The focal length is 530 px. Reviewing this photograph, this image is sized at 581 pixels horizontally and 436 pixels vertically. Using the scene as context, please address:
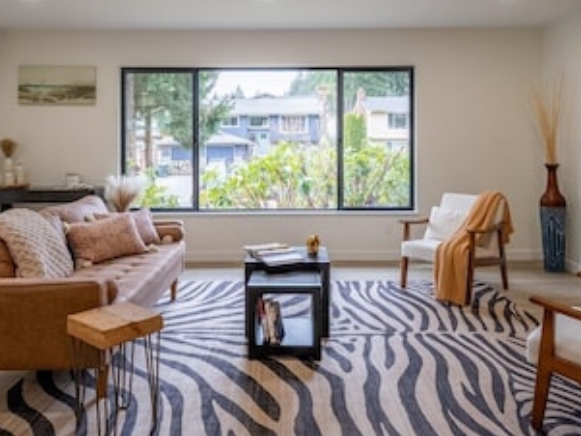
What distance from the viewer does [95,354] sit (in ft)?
8.70

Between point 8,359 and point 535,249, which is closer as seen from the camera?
point 8,359

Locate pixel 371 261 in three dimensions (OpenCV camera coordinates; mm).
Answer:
(843, 418, 5674)

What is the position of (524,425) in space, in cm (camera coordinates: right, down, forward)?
(104, 90, 254)

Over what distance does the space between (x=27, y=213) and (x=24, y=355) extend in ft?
3.31

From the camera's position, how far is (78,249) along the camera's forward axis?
371 cm

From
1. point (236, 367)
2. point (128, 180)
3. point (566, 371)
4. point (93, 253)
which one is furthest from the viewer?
point (128, 180)

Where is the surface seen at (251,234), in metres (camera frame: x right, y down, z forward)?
(-0.41, 0.14, 5.66)

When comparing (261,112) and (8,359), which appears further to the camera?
(261,112)

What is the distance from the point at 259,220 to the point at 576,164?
10.2ft

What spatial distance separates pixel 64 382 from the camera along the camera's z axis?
2.97 metres

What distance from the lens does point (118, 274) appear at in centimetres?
344

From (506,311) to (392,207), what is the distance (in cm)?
198

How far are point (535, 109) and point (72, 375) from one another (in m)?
4.88

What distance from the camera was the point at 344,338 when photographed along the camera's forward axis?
11.6ft

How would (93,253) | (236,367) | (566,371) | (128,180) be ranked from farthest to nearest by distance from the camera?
1. (128,180)
2. (93,253)
3. (236,367)
4. (566,371)

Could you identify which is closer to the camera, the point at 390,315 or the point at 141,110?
the point at 390,315

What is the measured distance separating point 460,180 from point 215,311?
3.05 meters

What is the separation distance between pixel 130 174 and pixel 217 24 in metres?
1.87

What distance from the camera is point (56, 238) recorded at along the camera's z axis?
11.1 ft

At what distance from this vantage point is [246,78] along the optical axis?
5612 millimetres

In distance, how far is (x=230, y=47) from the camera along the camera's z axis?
5.42 metres

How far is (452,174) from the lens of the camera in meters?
5.63
